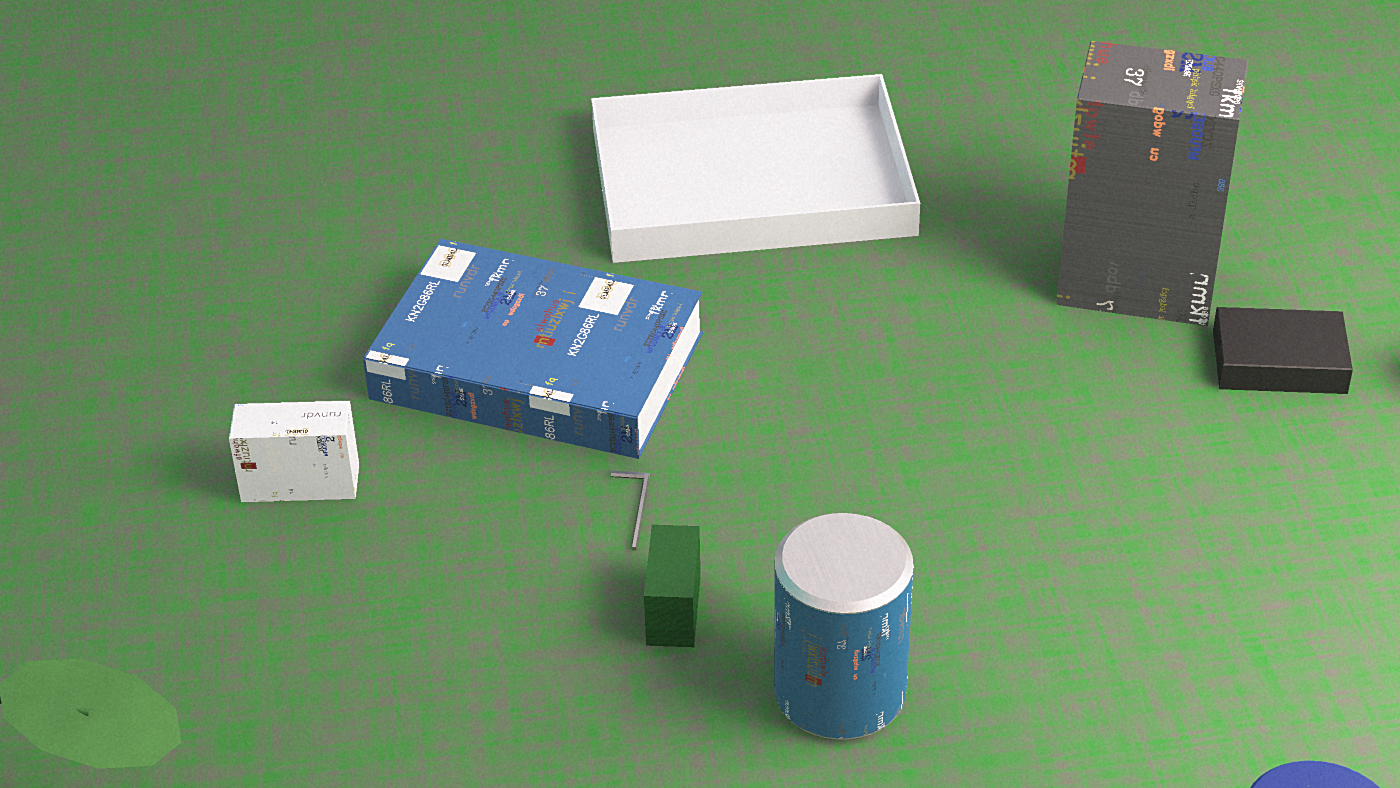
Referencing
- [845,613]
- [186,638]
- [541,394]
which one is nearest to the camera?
[845,613]

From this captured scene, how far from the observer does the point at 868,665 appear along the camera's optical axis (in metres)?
1.37

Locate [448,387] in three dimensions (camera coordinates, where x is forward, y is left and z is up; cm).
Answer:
(159.3, 15.7, 0.4)

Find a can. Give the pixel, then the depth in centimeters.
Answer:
[842,625], 134.4 centimeters

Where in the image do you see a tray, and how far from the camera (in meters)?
(752, 168), 1.792 meters

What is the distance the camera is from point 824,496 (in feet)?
5.09

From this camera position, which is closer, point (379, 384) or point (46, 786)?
point (46, 786)

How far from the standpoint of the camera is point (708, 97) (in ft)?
5.98

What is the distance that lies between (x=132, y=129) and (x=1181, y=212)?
2.476ft

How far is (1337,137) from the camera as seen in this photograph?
5.944ft

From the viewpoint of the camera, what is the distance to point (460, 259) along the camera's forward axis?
1672 mm

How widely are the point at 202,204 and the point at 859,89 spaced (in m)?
0.47

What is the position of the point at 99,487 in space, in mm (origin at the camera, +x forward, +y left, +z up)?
(1569, 369, -57)

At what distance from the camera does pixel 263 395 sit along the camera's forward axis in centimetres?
162.9

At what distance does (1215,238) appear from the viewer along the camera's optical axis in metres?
1.61

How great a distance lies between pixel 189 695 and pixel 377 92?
583mm

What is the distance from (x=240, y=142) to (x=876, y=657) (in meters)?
0.70

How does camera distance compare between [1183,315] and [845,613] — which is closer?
[845,613]

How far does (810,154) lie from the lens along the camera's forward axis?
1.80 metres
